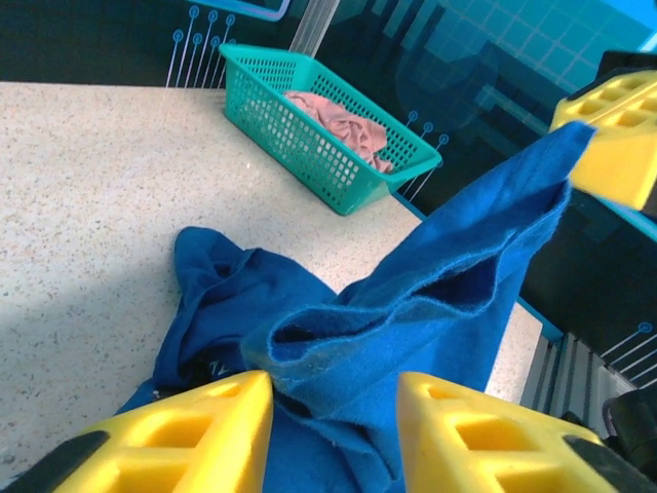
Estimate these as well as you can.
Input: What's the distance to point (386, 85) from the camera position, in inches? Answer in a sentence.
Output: The camera is separated from point (386, 85) by 29.7 in.
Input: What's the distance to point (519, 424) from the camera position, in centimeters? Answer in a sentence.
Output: In camera coordinates, point (519, 424) has a depth of 6.7 cm.
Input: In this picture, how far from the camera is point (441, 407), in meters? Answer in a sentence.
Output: In camera coordinates, point (441, 407) has a depth of 0.072 m.
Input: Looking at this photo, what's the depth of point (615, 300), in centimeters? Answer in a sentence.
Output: The camera sees point (615, 300) at a depth of 64.1 cm.
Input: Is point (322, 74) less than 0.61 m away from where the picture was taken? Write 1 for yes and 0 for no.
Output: 0
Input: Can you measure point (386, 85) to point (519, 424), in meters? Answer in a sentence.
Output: The Euclidean distance from point (386, 85) to point (519, 424) measures 0.768 m.
